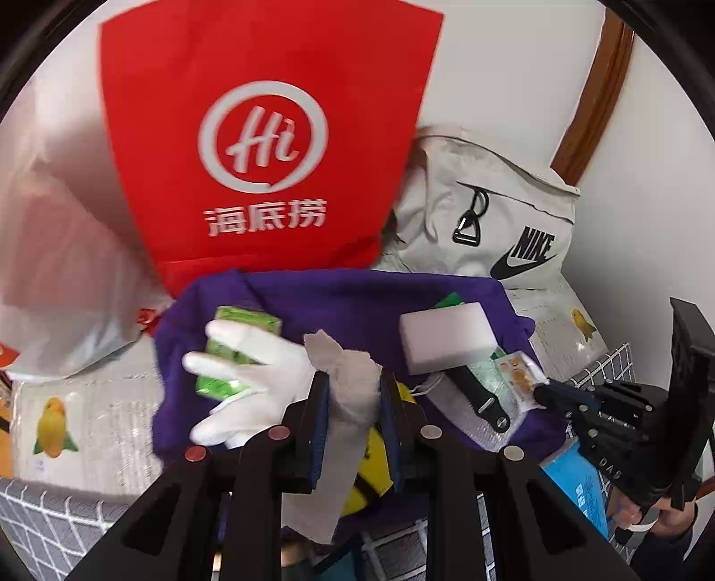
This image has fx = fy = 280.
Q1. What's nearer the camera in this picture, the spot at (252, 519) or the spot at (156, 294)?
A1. the spot at (252, 519)

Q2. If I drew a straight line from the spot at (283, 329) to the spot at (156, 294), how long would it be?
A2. 146 mm

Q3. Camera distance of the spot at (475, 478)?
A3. 61 mm

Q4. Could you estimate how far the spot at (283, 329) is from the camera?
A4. 238 mm

